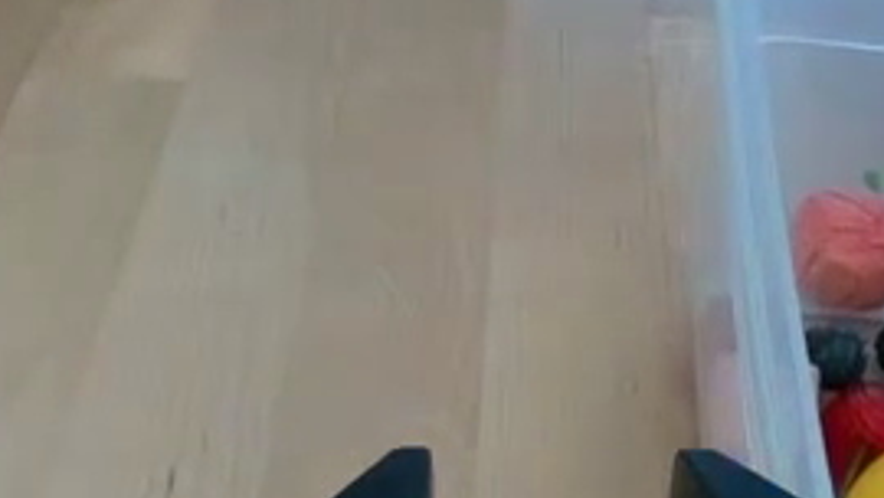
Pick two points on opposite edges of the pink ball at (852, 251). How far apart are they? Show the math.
True size ~ 3.7 cm
Edges: (852, 188), (852, 316)
Size in the image = 316 - 188 = 128 px
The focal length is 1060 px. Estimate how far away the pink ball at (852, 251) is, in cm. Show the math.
Depth = focal length * true size / size in the image = 1060 * 3.7 / 128 = 30.6 cm
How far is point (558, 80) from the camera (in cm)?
34.2
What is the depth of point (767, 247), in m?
0.223
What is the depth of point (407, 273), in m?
0.287
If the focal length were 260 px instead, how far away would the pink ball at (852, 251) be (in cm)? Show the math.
Depth = focal length * true size / size in the image = 260 * 3.7 / 128 = 7.5 cm
